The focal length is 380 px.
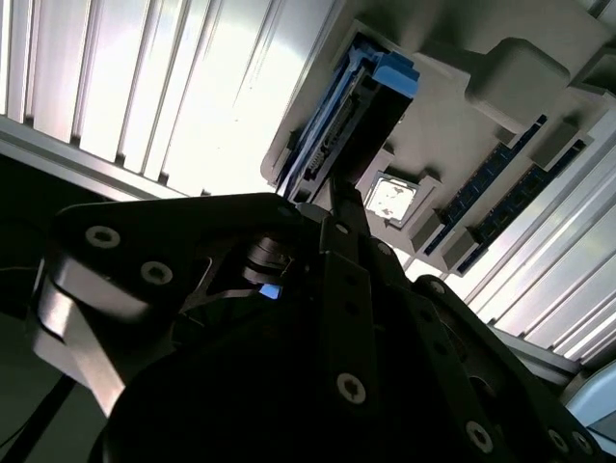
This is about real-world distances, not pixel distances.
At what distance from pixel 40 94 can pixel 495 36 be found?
1.152ft

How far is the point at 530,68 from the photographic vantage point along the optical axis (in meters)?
0.145

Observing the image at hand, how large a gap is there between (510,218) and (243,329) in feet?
0.938

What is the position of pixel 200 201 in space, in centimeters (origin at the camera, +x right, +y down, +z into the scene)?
(-2.8, -0.8, 9.9)

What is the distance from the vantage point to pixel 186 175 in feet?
1.104

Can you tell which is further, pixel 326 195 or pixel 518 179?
pixel 518 179

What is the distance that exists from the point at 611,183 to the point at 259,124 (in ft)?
0.981

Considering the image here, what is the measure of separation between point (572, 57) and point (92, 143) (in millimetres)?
379

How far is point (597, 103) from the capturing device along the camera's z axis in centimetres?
27.5

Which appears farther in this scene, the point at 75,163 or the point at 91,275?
the point at 75,163

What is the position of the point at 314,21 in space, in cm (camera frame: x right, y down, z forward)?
(0.5, -15.0, 26.9)

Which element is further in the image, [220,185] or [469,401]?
[220,185]

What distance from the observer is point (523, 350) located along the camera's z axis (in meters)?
0.418

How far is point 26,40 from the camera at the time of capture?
0.286 meters

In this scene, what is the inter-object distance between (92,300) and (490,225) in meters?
0.316

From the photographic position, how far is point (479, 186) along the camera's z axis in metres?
0.297

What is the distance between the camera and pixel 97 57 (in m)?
0.290

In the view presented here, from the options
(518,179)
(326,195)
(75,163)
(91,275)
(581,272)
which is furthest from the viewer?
(581,272)

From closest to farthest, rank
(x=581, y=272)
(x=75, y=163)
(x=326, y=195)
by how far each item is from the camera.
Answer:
(x=326, y=195) → (x=75, y=163) → (x=581, y=272)

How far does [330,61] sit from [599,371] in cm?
40.9

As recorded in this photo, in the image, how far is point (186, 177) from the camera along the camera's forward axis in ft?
1.106

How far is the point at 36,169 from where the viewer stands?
342mm

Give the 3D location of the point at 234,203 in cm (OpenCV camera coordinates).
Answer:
(-2.0, -0.8, 10.6)
